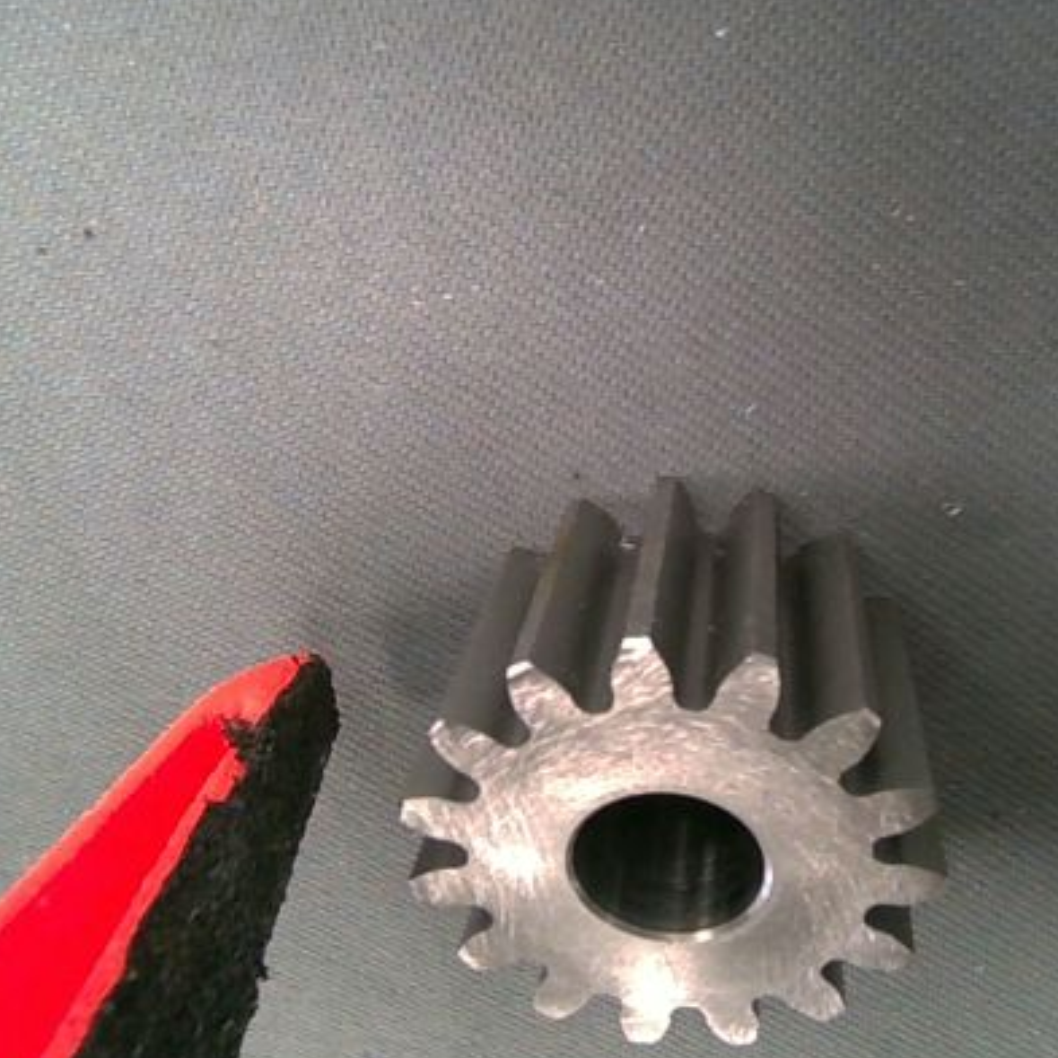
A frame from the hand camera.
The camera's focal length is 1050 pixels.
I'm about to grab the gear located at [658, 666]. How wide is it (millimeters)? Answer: roughly 40mm
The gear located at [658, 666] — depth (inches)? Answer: About 2.9in from the camera.
